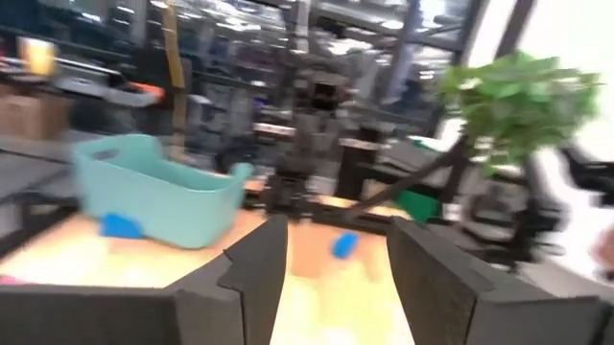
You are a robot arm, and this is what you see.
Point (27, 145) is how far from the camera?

About 267 cm.

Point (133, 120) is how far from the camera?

About 271 cm.

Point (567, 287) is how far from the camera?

About 242 cm.

